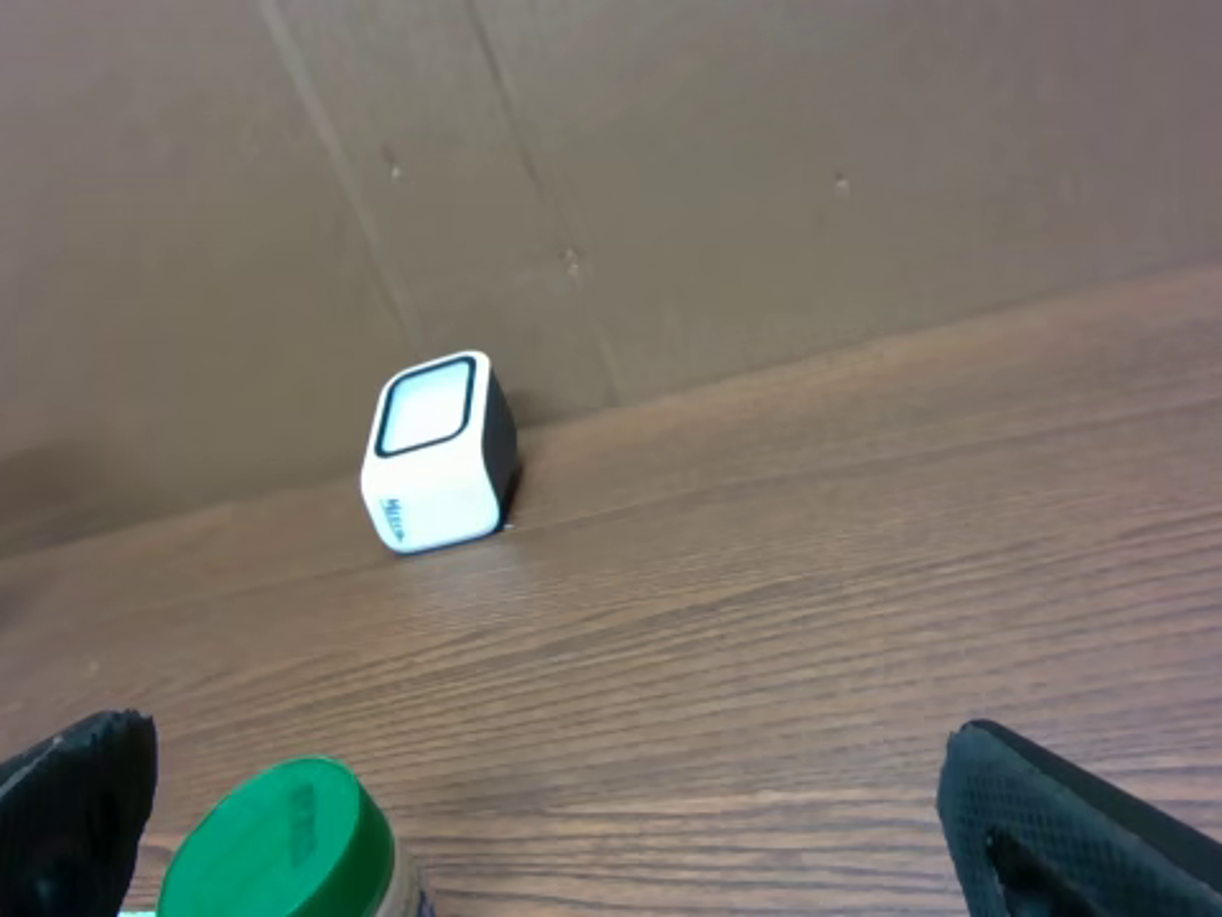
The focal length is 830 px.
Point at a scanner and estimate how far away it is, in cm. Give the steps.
Position in the image: (436, 452)
Endpoints: (361, 472), (514, 434)
Size in the image = √((514 − 361)² + (472 − 434)²) = 158 px
Physical size ≈ 10.8 cm
Depth = focal length × physical size ÷ size in the image = 830 × 10.8 ÷ 158 = 56.7 cm
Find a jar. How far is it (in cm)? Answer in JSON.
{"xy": [276, 841], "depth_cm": 24.4}
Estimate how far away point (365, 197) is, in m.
0.616
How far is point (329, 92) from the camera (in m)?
0.582
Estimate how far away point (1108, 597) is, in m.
0.315
